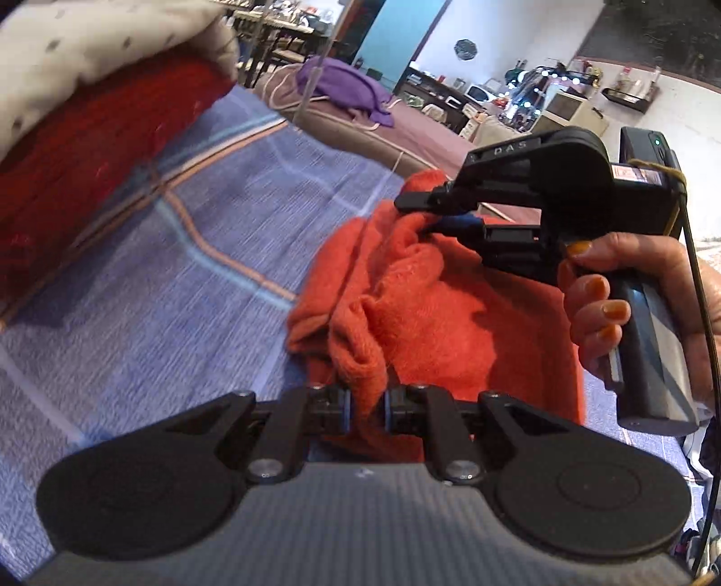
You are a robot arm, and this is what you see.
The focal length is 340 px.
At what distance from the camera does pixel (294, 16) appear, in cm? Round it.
Somewhere near 242 centimetres.
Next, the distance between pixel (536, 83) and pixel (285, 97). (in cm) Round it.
Close to 384 centimetres.
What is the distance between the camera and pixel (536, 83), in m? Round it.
3.09 metres or so.
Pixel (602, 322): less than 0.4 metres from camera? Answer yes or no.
yes
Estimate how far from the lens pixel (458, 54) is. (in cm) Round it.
385 centimetres or so.
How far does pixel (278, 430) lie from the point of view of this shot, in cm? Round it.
Pixel (278, 430) sits about 7 centimetres away.
